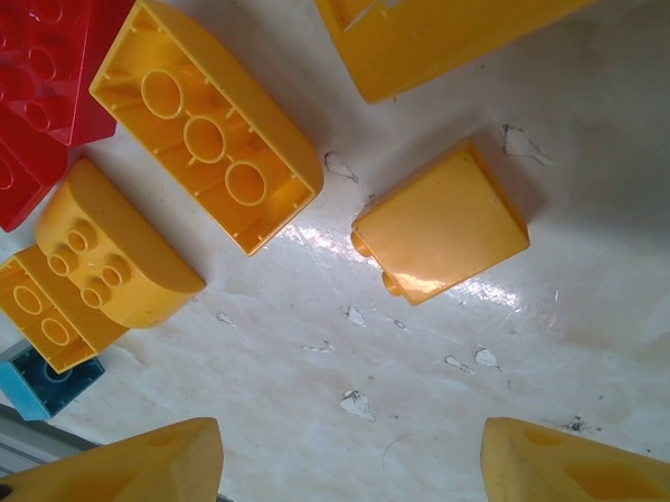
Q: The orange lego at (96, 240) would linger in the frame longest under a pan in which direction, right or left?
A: left
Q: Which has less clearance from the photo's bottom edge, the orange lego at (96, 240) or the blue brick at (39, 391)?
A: the blue brick
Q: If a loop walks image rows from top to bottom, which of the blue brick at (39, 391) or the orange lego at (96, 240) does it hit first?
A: the orange lego
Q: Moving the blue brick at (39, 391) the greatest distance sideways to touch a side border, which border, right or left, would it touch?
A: right
